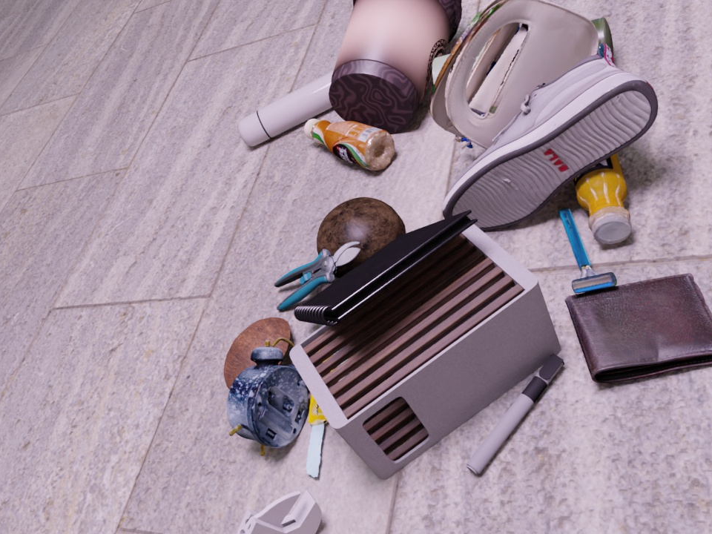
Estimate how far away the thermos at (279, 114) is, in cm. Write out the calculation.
Edge pixels: (240, 135), (329, 90)
Real span across the line of sight ≈ 16.7 cm
Apparent span = √((329 − 240)² + (135 − 90)²) = 100 px
Focal length ≈ 680 px
Depth = focal length × real span ÷ apparent span = 680 × 16.7 ÷ 100 = 113.6 cm
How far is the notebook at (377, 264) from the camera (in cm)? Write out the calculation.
Edge pixels: (306, 322), (469, 211)
Real span across the line of sight ≈ 21.0 cm
Apparent span = √((469 − 306)² + (322 − 211)²) = 197 px
Depth = focal length × real span ÷ apparent span = 680 × 21.0 ÷ 197 = 72.5 cm
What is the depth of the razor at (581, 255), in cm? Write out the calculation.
Edge pixels: (568, 209), (583, 293)
Real span across the line of sight ≈ 9.3 cm
Apparent span = √((583 − 568)² + (293 − 209)²) = 85 px
Depth = focal length × real span ÷ apparent span = 680 × 9.3 ÷ 85 = 74.4 cm
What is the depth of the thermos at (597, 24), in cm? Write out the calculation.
Edge pixels: (431, 64), (612, 34)
Real span across the line of sight ≈ 25.2 cm
Apparent span = √((612 − 431)² + (64 − 34)²) = 183 px
Depth = focal length × real span ÷ apparent span = 680 × 25.2 ÷ 183 = 93.6 cm
